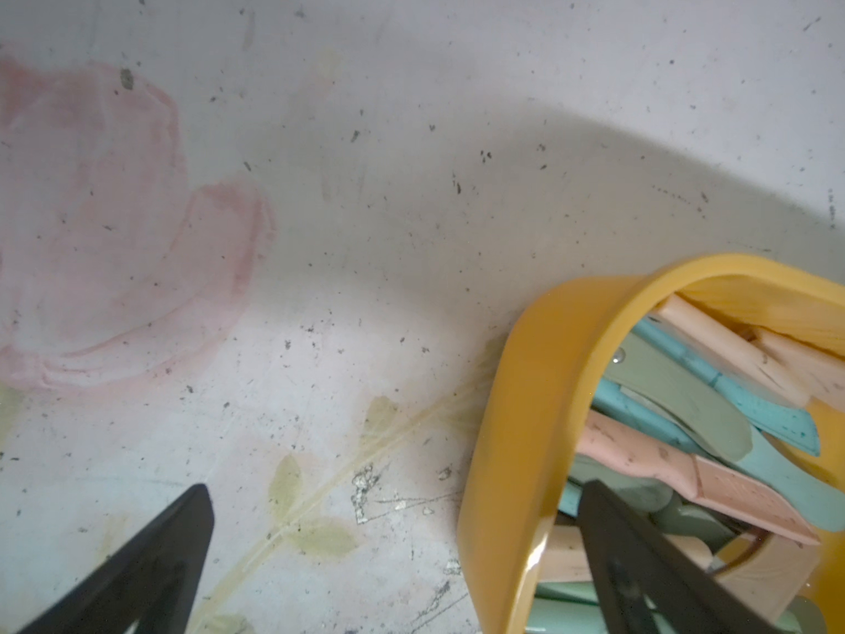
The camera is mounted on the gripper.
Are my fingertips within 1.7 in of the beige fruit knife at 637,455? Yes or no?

No.

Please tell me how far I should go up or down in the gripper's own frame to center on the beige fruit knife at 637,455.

Down: 1.2 in.

